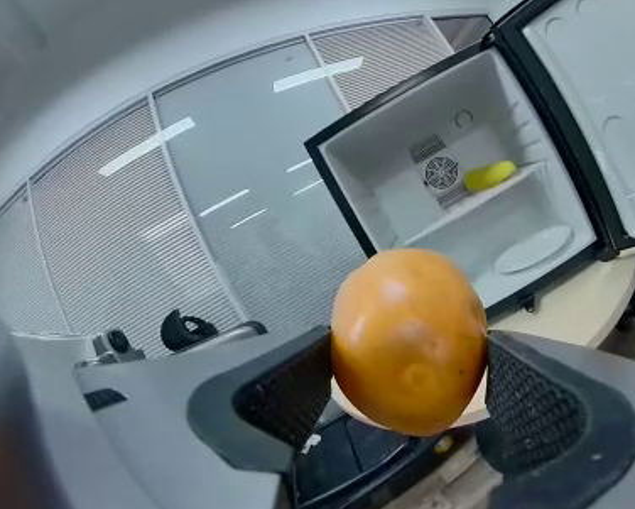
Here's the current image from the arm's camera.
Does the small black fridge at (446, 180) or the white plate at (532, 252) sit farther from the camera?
the small black fridge
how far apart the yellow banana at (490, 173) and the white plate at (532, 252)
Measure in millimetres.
around 188 mm
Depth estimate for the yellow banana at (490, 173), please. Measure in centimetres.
around 41.3 cm
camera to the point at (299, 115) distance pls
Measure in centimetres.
around 146.8 cm
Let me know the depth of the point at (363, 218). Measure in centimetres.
around 44.9 cm
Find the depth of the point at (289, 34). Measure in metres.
around 1.435 m
